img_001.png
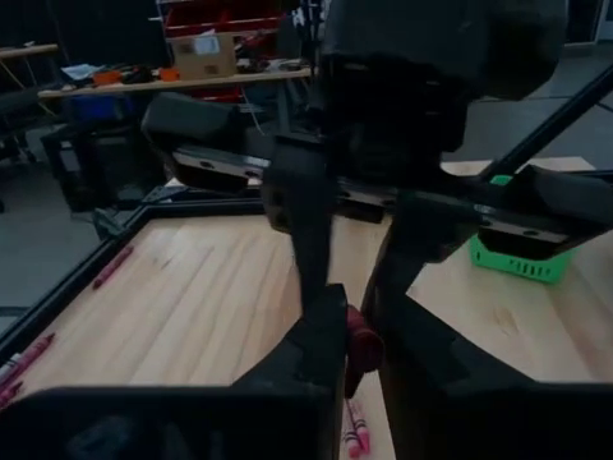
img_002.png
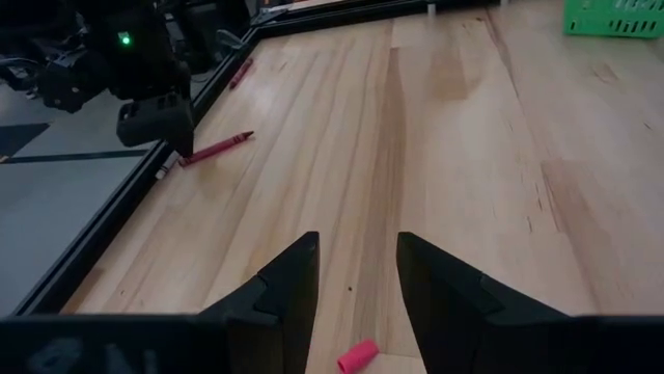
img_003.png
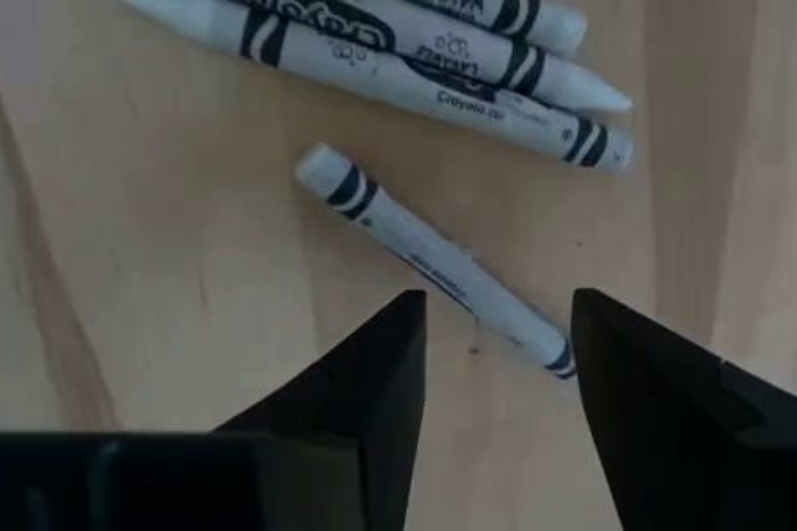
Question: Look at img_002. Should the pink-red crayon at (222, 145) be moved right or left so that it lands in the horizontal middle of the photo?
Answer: Right.

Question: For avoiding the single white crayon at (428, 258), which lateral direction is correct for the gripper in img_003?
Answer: Right.

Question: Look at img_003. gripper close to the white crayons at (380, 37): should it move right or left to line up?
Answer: Left.

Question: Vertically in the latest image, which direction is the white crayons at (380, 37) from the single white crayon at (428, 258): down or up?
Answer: Up.

